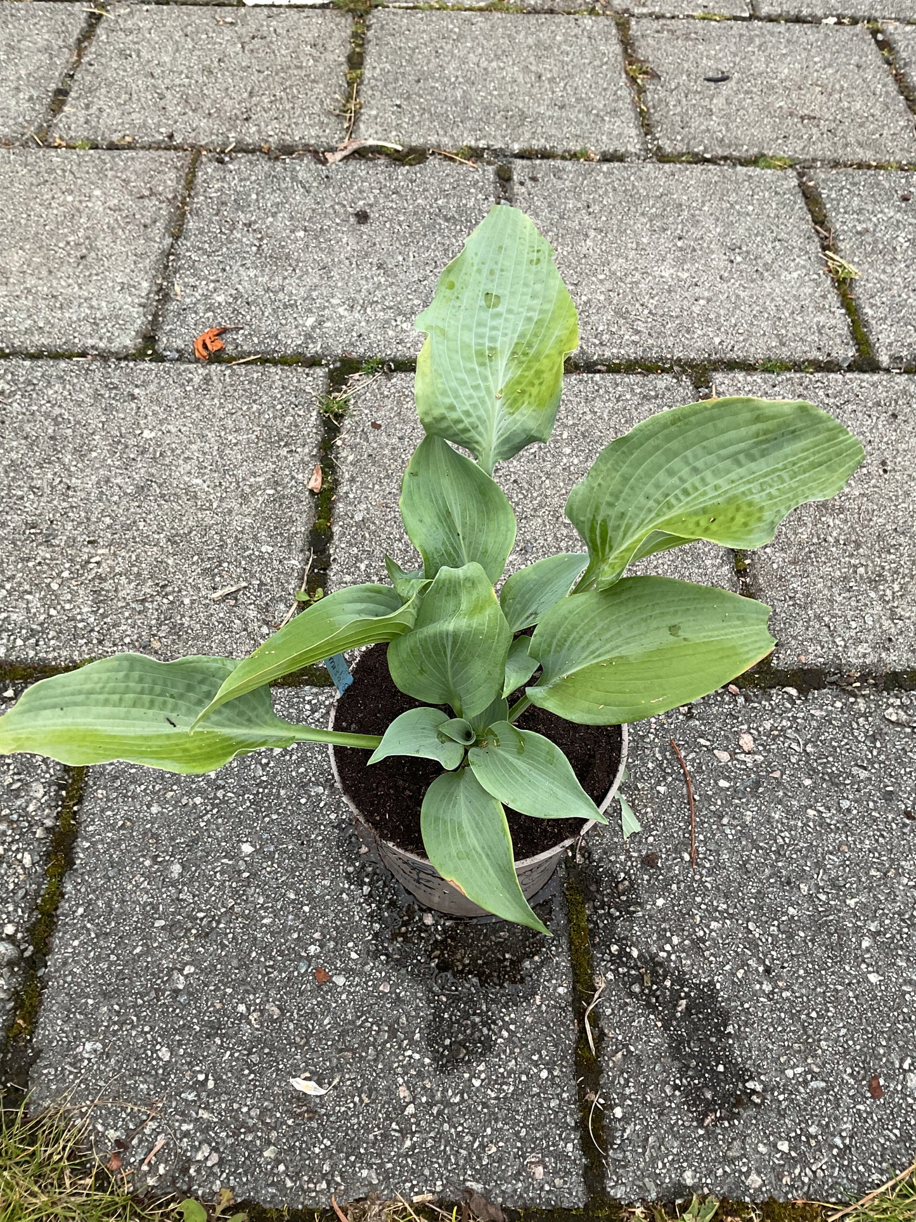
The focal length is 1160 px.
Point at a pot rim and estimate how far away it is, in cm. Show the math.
Location: (518, 860)
Opposite edges: (342, 797), (606, 809)
Apparent size = √((606 − 342)² + (809 − 797)²) = 264 px
Real size ≈ 14.6 cm
Depth = focal length × real size / apparent size = 1160 × 14.6 / 264 = 64.2 cm
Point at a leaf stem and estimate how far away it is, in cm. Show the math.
Location: (335, 737)
Opposite edges: (296, 732), (379, 742)
Apparent size = √((379 − 296)² + (742 − 732)²) = 84 px
Real size ≈ 4.5 cm
Depth = focal length × real size / apparent size = 1160 × 4.5 / 84 = 62.1 cm
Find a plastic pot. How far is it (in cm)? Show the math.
Location: (433, 881)
Opposite edges: (363, 842), (593, 825)
Apparent size = √((593 − 363)² + (842 − 825)²) = 231 px
Real size ≈ 13.7 cm
Depth = focal length × real size / apparent size = 1160 × 13.7 / 231 = 68.8 cm
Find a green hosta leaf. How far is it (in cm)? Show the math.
Location: (707, 479)
Opposite edges: (570, 520), (849, 433)
Apparent size = √((849 − 570)² + (520 − 433)²) = 292 px
Real size ≈ 13.3 cm
Depth = focal length × real size / apparent size = 1160 × 13.3 / 292 = 52.8 cm
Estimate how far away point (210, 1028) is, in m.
0.72
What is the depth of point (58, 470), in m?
0.94
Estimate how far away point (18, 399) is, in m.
0.98
